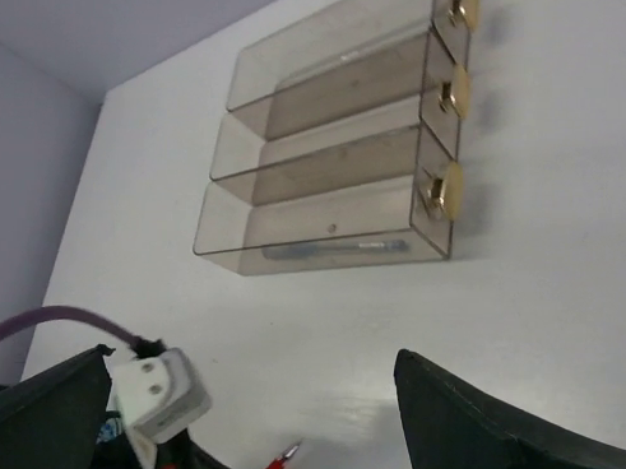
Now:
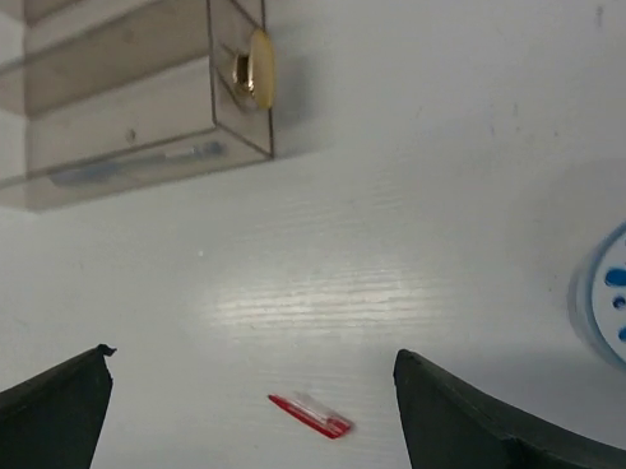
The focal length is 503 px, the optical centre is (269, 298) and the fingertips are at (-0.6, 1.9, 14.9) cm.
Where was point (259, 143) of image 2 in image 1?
[440, 245]
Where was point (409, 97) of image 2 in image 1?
[576, 223]
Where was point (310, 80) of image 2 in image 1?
[489, 203]
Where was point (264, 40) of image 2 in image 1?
[457, 169]
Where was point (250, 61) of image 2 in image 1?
[444, 183]
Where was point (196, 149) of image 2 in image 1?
[385, 244]
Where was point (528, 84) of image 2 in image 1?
out of view
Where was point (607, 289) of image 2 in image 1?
out of view
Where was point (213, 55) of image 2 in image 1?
[416, 175]
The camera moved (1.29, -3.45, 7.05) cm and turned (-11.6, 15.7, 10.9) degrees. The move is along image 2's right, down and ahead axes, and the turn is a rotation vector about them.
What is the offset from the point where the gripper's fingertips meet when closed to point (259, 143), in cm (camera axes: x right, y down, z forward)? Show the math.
In image 1: (440, 245)
Lens distortion: small, but the point shifts too little to triangulate reliably
Depth by eye ≈ 29.0 cm
Right of the camera = (x − centre x) × depth / focal length = (259 − 269) × 29.0 / 503 = -0.6 cm
Down from the camera = (y − centre y) × depth / focal length = (143 − 298) × 29.0 / 503 = -8.9 cm
Offset = (right, down, depth) − fingertips = (-0.6, -8.9, 29.0) − (-0.6, 1.9, 14.9) = (0.0, -10.8, 14.1) cm
Between the fingers? no
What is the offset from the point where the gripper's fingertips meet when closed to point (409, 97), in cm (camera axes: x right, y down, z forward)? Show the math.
In image 1: (576, 223)
Lens distortion: small, but the point shifts too little to triangulate reliably
Depth by eye ≈ 26.9 cm
Right of the camera = (x − centre x) × depth / focal length = (409 − 269) × 26.9 / 503 = 7.5 cm
Down from the camera = (y − centre y) × depth / focal length = (97 − 298) × 26.9 / 503 = -10.7 cm
Offset = (right, down, depth) − fingertips = (7.5, -10.7, 26.9) − (-0.6, 1.9, 14.9) = (8.1, -12.6, 12.0) cm
Between the fingers? no
